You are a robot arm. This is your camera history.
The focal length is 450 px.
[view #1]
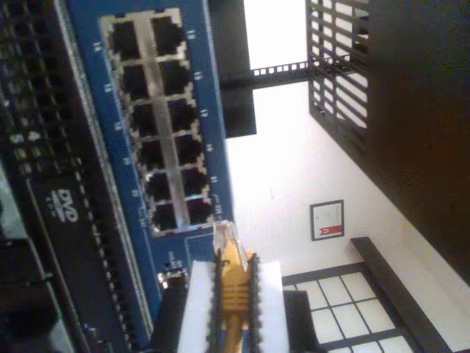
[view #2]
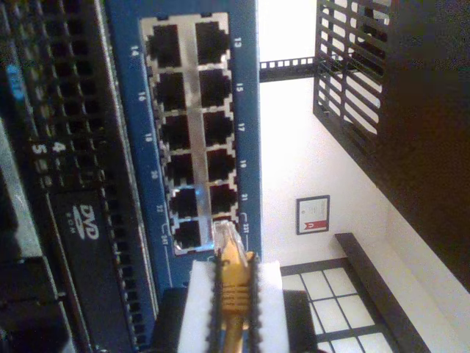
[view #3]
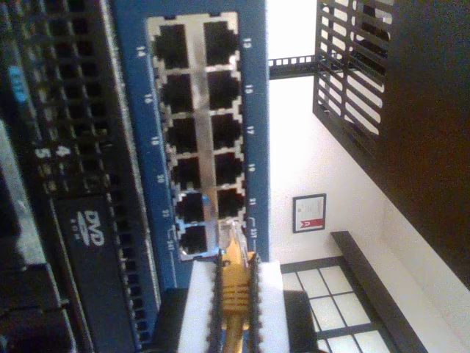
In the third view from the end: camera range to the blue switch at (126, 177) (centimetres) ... 17.5
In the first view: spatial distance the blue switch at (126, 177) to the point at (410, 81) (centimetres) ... 24.6
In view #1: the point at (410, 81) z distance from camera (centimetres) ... 33.6
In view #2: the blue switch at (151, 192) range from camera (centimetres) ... 16.0
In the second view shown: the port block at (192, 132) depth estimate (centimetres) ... 15.2
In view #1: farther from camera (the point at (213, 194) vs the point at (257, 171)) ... point at (257, 171)
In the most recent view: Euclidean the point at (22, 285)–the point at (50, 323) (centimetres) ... 2.0
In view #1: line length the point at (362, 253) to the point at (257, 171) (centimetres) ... 158.6
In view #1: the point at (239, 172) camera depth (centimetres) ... 421.0
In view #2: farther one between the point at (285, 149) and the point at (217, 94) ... point at (285, 149)
